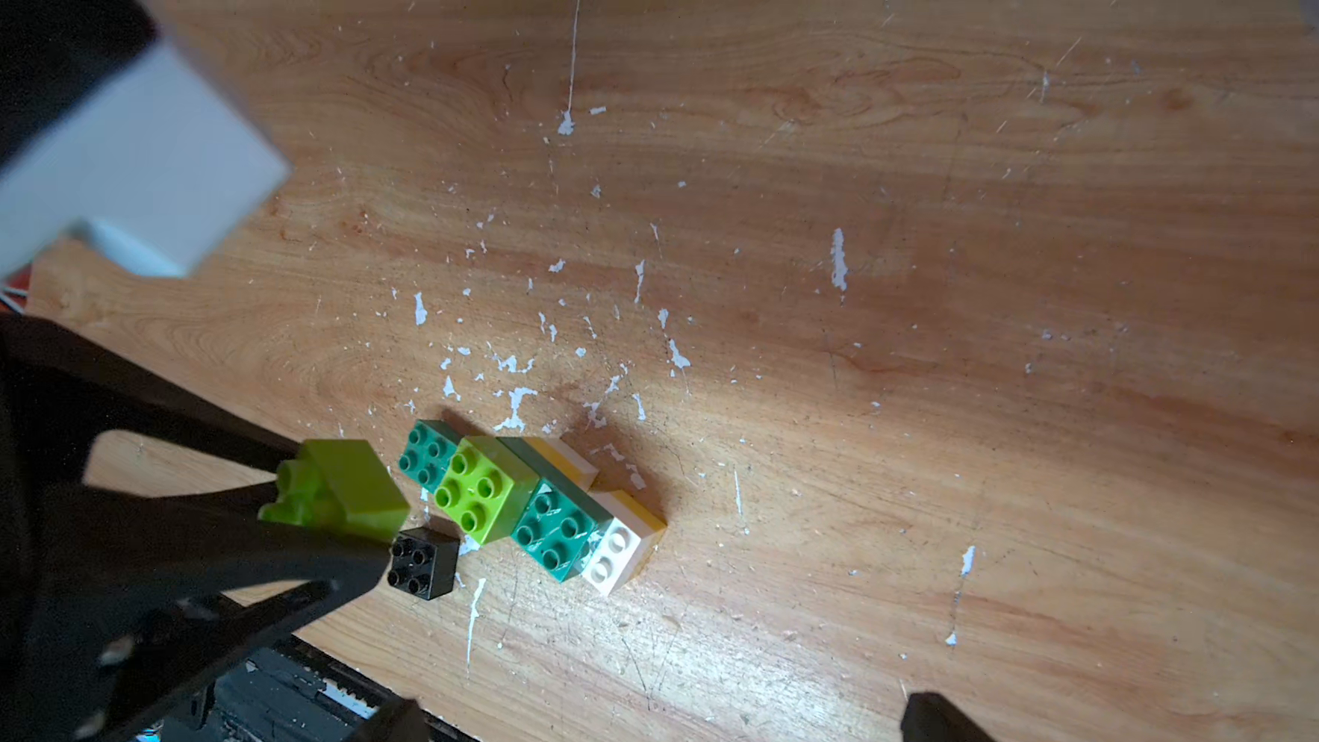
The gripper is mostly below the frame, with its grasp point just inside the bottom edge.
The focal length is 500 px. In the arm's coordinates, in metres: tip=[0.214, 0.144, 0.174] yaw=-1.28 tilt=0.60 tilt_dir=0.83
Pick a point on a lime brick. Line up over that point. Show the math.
Lime brick: pixel (337, 493)
Where the gripper would land: (775, 562)
Offset right in the image ≈ -0.101 m
Offset up in the image ≈ 0.036 m
Image right, in the arm's axes = (cos(yaw), sin(yaw)) = (cos(-1.28), sin(-1.28)) = (0.287, -0.958)
Image up, in the arm's axes = (-sin(yaw), cos(yaw)) = (0.958, 0.287)
Move = offset right · image right + offset up · image up = -0.101 · (0.287, -0.958) + 0.036 · (0.958, 0.287) = (0.006, 0.107) m
Goal = tip + move = (0.214, 0.144) + (0.006, 0.107) = (0.220, 0.251) m
Distance to move = √(0.006² + 0.107²) = 0.107 m
Lined up to begin with (within 0.02 m)? 0.107 ≥ 0.02, so no
